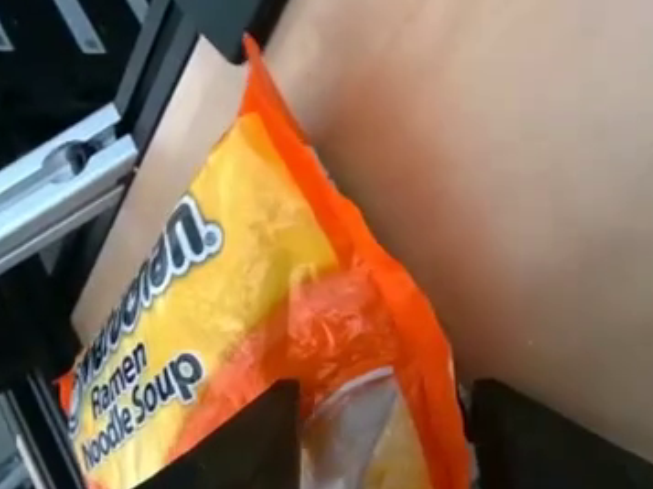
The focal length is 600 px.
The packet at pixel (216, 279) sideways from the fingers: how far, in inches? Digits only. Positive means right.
-1.3
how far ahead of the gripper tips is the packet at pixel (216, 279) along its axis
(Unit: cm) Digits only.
1.1
